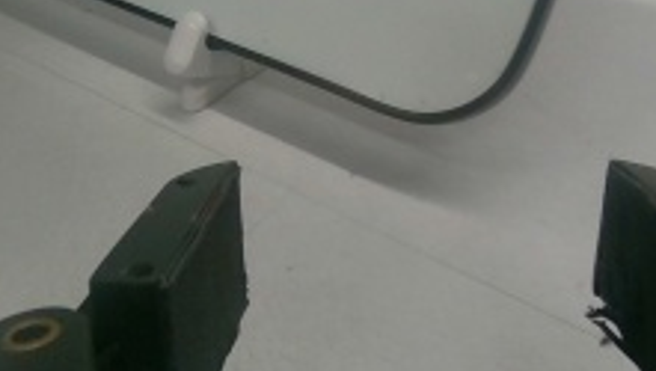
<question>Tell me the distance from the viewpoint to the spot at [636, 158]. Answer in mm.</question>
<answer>215 mm from the camera.</answer>
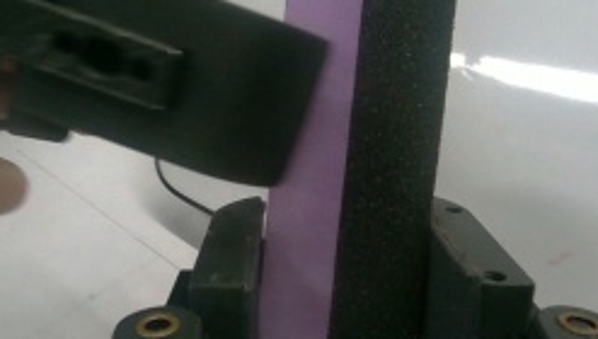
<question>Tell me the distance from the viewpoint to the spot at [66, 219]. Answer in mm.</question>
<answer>334 mm from the camera.</answer>
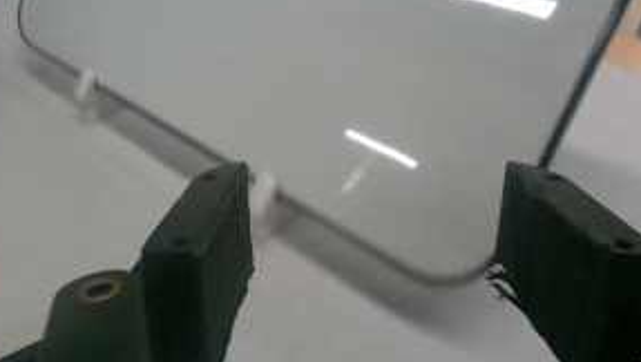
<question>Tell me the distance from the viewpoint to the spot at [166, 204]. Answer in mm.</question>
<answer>279 mm from the camera.</answer>
